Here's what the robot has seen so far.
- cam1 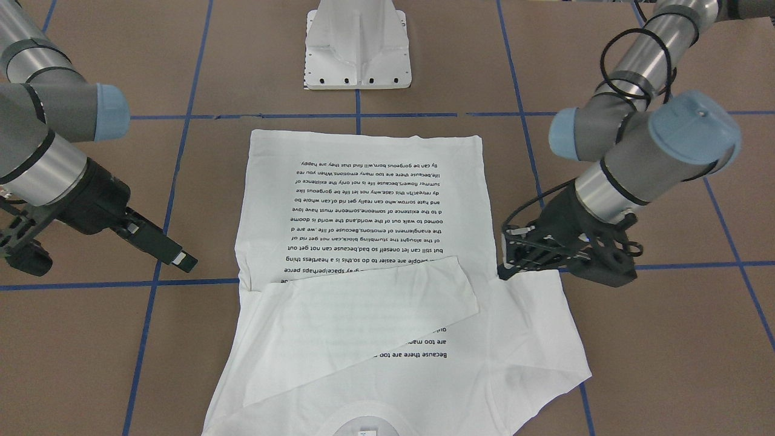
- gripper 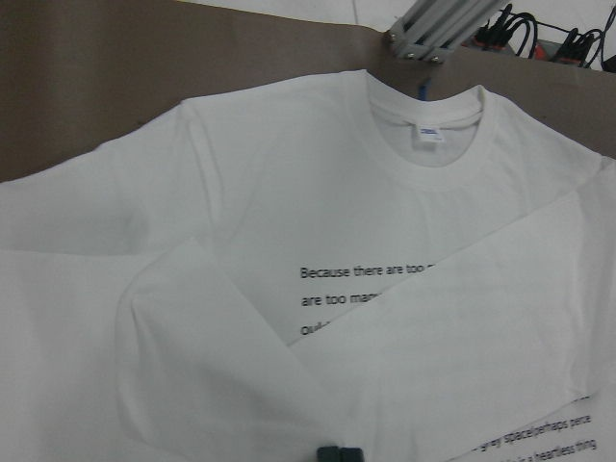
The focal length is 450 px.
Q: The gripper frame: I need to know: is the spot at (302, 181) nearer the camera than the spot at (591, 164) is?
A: Yes.
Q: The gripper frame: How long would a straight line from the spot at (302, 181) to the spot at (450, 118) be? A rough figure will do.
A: Roughly 195 millimeters in a straight line.
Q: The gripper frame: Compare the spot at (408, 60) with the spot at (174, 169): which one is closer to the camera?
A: The spot at (174, 169) is nearer the lens.
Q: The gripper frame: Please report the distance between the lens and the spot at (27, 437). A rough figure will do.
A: About 271 millimeters from the camera.
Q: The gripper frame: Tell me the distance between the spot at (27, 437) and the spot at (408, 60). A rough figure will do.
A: Roughly 457 millimeters in a straight line.
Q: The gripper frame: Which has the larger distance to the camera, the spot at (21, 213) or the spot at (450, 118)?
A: The spot at (450, 118) lies farther out.
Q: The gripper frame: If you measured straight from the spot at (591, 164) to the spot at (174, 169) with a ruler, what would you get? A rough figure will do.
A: Estimated: 508 millimeters.
